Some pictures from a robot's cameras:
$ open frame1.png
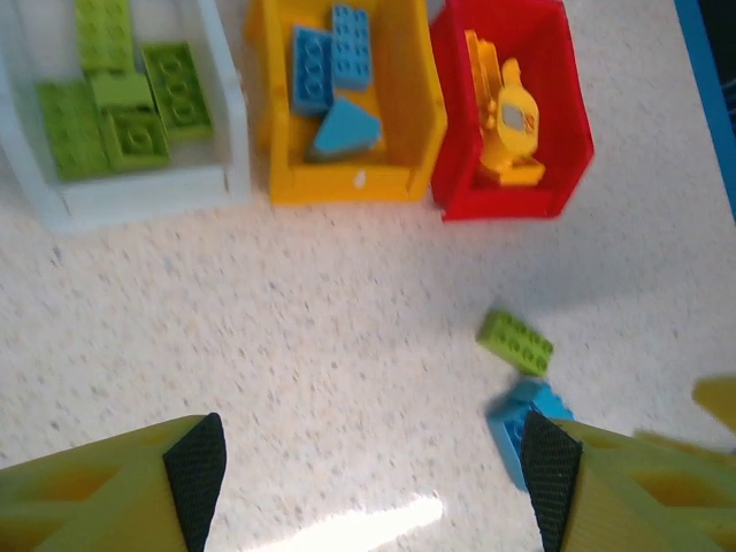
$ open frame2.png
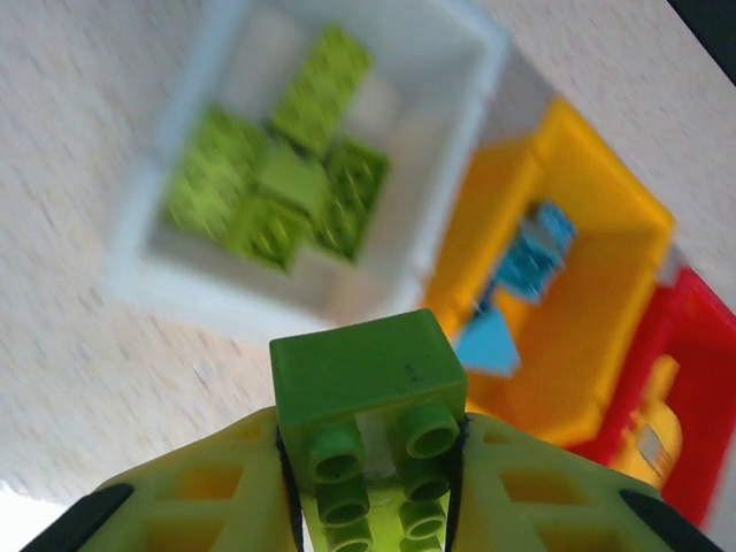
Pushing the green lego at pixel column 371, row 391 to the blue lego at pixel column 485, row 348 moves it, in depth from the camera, farther
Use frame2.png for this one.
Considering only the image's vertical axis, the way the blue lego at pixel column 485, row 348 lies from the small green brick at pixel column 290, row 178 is down.
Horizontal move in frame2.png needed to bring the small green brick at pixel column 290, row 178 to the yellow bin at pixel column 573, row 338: right.
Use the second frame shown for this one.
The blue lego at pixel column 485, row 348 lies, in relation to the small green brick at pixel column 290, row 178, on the right side of it in the image.
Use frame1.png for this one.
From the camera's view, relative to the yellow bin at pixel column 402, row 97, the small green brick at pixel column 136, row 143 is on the left.
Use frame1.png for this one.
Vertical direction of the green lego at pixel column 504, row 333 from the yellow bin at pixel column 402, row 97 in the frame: down
